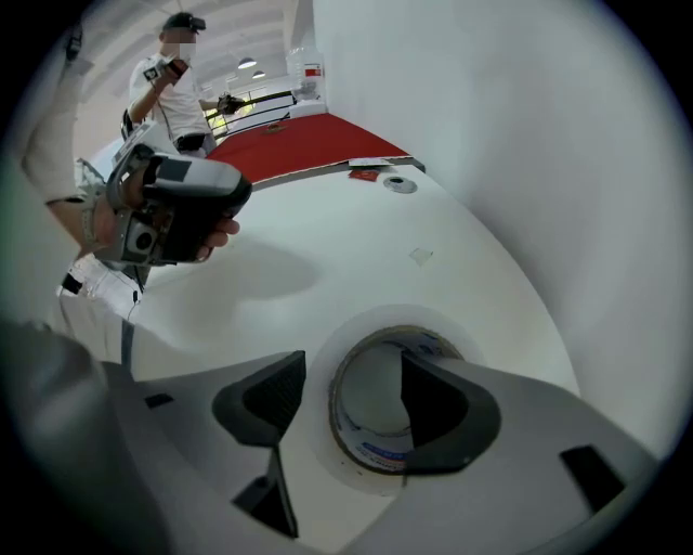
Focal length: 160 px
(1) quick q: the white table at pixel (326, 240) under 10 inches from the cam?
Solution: Yep.
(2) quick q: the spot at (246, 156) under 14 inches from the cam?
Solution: Nope.
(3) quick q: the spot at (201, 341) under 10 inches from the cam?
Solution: Yep.
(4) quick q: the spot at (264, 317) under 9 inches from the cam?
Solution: Yep.
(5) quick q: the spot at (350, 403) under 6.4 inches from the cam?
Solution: Yep.
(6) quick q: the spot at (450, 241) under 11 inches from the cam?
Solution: Yep.
